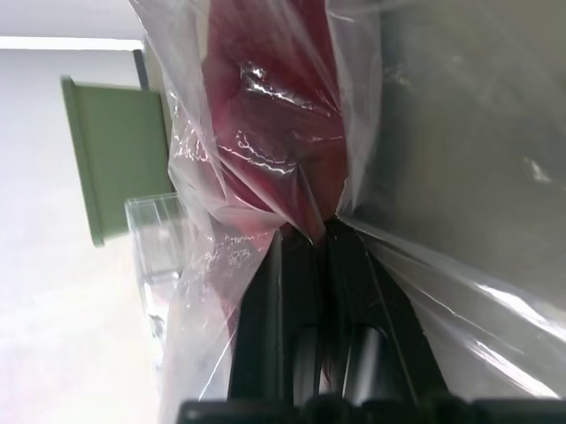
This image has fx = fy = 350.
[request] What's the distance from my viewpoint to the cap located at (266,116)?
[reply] Approx. 95 millimetres.
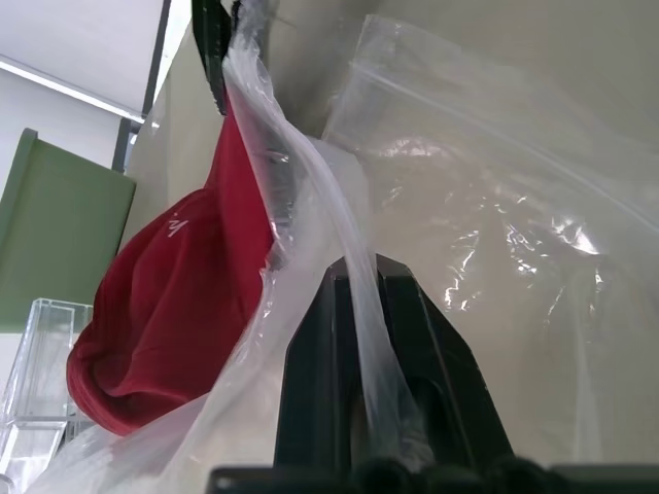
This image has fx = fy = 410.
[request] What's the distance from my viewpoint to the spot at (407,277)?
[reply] Approx. 75 millimetres.
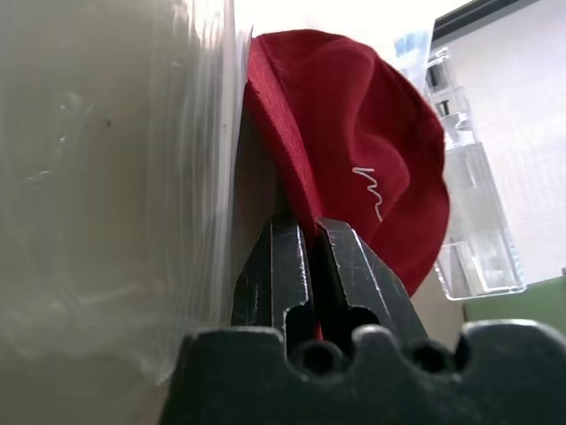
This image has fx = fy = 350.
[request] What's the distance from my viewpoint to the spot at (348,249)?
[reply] Approx. 75 millimetres.
